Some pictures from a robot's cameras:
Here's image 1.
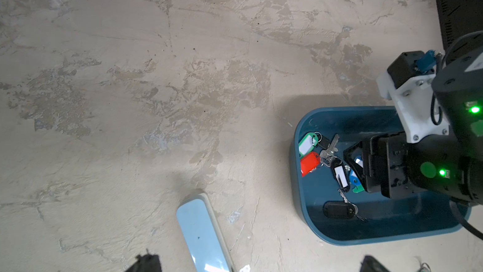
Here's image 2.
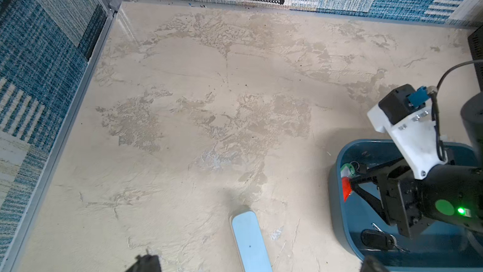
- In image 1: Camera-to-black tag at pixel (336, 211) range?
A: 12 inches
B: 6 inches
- A: 12 inches
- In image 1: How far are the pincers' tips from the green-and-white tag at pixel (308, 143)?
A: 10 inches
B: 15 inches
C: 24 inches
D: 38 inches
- A: 10 inches
